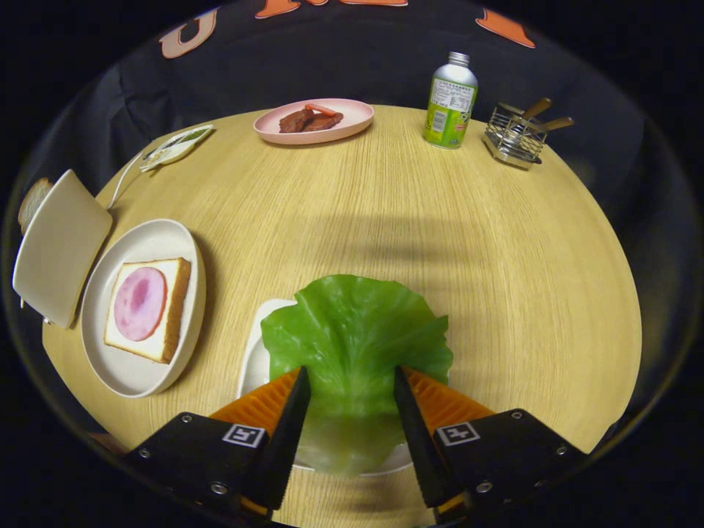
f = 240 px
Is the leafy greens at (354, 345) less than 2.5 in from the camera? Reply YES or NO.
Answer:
NO
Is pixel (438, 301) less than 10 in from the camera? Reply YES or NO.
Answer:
YES
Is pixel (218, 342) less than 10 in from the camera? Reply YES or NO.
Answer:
YES
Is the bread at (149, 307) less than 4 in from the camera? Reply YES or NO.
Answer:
NO
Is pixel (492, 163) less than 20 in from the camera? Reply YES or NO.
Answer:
YES
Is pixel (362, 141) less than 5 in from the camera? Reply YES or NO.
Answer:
NO
